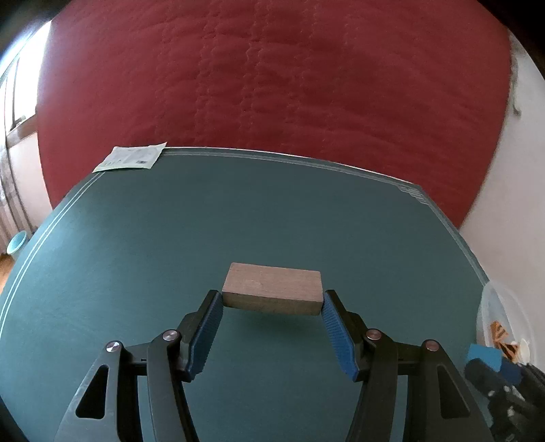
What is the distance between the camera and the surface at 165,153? Roughly 13.9 inches.
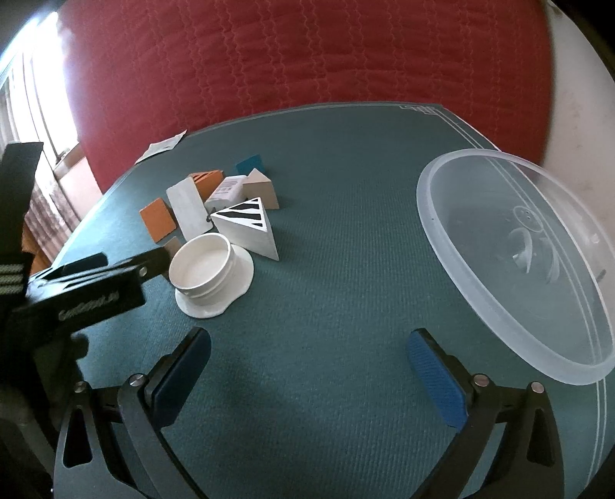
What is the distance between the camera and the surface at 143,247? Roughly 8.5 inches.
